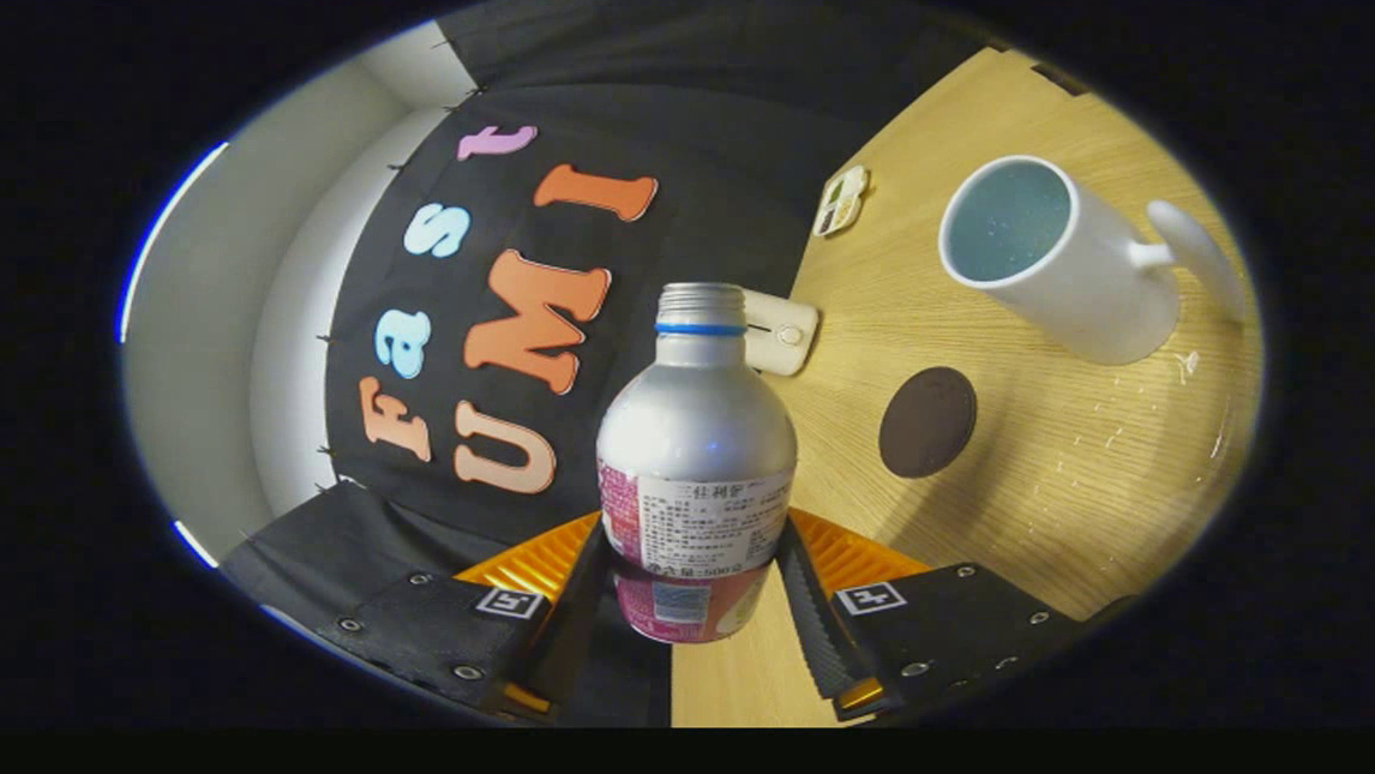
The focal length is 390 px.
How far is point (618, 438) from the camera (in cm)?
11.0
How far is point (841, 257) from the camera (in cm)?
53.3
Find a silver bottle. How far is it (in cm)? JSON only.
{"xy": [698, 437], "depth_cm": 10.2}
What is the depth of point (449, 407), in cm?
96.1
